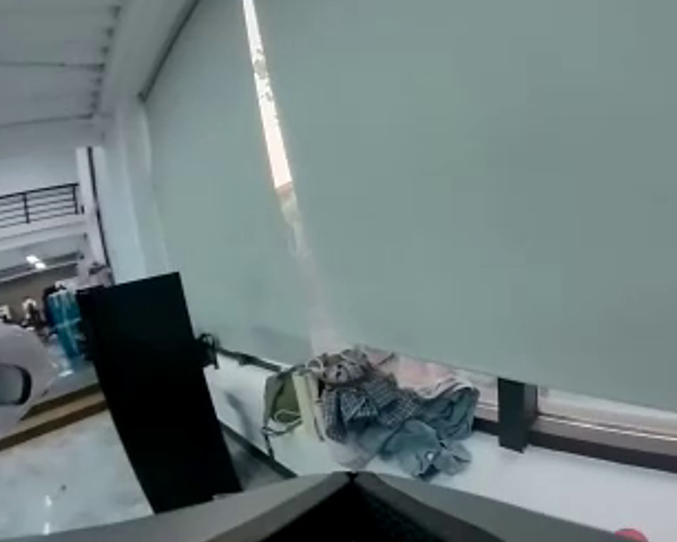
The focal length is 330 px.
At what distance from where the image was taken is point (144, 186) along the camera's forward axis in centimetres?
260.7

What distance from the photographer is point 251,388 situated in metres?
1.625

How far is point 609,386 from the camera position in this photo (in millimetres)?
558

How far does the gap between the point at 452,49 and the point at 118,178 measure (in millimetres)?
3084

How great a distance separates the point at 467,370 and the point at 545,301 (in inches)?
12.11

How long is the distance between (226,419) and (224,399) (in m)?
0.181

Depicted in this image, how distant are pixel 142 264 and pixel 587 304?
2.960 meters

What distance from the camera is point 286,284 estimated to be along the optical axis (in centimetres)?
145.1

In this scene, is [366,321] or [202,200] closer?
[366,321]

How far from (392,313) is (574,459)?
680mm

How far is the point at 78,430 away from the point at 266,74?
3.040 metres

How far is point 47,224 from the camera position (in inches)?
218.27

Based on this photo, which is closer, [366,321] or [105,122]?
[366,321]

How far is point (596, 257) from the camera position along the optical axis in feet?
1.861

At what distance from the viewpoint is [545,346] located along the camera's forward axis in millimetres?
677

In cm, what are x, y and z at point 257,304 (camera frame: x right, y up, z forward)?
(-41.4, -16.6, 167.8)

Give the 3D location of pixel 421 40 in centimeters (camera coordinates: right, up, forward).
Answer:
(20.6, 59.6, 76.8)

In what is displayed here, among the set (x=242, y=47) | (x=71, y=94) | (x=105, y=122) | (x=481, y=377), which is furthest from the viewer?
(x=105, y=122)

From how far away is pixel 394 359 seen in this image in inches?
43.86

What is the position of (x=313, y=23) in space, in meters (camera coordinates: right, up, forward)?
(-0.092, 0.854, 1.027)

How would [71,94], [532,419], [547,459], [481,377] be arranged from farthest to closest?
[71,94], [481,377], [532,419], [547,459]

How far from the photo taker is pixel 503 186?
0.698 meters

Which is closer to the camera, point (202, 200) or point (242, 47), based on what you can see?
point (242, 47)
